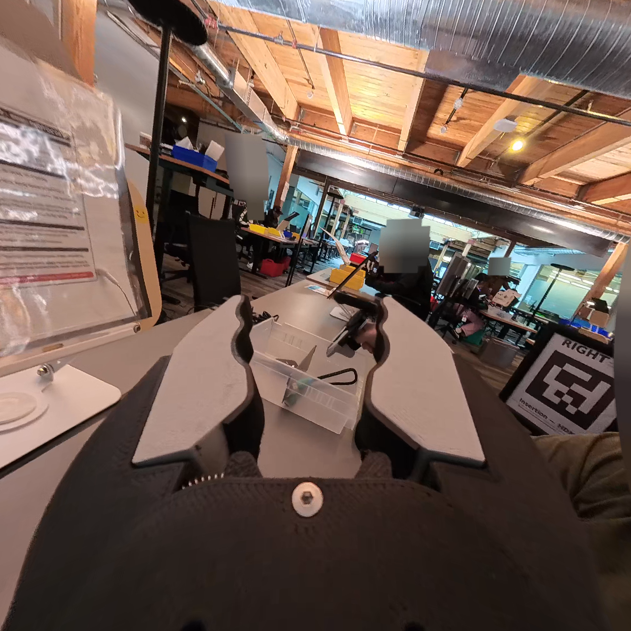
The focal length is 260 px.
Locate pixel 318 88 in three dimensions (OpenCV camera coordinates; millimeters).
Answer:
(52, -4195, 4894)

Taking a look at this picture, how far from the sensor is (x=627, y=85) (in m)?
1.798

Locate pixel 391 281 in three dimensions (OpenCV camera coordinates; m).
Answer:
(0.698, -0.312, 2.428)

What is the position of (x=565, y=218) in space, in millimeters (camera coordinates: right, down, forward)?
(4689, -1822, 4967)

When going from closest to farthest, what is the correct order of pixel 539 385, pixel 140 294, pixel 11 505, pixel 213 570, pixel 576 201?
pixel 213 570
pixel 11 505
pixel 140 294
pixel 539 385
pixel 576 201

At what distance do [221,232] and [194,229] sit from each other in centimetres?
23.6

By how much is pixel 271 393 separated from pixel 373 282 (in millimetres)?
2096

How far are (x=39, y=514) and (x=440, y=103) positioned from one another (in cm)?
572.0

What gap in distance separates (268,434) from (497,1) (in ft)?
9.140

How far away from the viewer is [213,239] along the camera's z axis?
114.8 centimetres

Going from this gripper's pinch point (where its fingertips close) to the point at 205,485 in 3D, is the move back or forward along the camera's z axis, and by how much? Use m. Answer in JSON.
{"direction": "back", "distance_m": 0.092}

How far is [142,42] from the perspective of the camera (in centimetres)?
383.1

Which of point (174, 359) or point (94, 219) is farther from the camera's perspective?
point (94, 219)

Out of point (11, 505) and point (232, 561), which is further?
point (11, 505)

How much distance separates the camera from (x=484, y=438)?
2.52 inches

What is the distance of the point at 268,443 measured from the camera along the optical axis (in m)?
0.455

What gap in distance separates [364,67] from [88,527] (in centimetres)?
543.5

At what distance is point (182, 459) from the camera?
61 mm

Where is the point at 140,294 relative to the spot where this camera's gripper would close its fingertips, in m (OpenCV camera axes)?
(-0.276, -0.023, 0.276)

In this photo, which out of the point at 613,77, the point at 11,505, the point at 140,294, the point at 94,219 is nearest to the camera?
the point at 11,505

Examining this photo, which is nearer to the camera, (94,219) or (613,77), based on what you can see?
(94,219)

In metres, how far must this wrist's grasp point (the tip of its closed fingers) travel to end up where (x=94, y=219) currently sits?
0.375

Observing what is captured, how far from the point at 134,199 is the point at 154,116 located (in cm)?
173.0

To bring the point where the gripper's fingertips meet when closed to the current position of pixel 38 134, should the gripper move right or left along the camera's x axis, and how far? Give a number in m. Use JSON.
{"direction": "left", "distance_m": 0.300}

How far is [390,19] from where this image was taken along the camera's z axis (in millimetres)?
1900

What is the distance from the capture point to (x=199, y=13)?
10.389 ft

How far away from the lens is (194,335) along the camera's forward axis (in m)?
0.099
